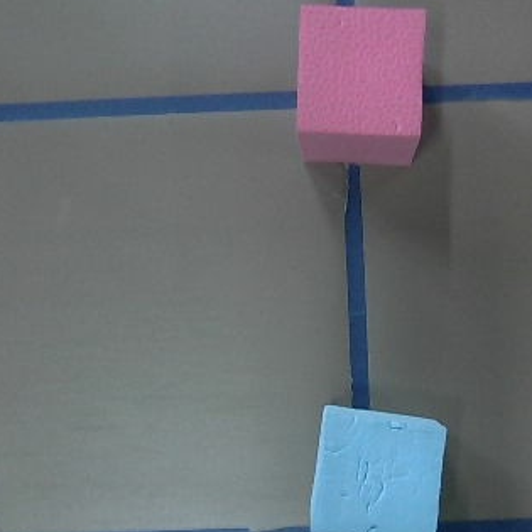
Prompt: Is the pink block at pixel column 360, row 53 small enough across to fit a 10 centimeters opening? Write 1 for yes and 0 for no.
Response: 1

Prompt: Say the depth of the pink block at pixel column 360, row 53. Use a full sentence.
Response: The range from the camera to the pink block at pixel column 360, row 53 is 36.4 centimeters.

